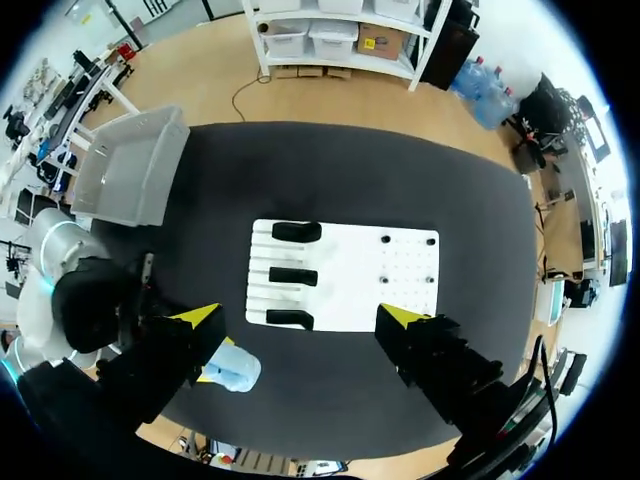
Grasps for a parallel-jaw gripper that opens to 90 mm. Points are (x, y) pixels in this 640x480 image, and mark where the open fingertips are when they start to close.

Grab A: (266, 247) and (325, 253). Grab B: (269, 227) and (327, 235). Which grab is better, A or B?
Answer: B

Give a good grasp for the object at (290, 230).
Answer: [[295, 251], [299, 218]]

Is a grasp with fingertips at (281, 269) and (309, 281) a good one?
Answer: No

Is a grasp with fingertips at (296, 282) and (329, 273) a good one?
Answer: No

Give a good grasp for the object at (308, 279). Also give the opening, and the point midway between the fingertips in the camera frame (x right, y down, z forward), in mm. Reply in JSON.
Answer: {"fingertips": [[292, 290], [296, 261]], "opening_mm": 41, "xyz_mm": [-18, 58, 290]}

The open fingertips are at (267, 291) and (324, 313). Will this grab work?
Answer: No

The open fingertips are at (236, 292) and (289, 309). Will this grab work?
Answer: No

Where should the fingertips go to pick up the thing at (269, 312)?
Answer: [[290, 330], [292, 302]]

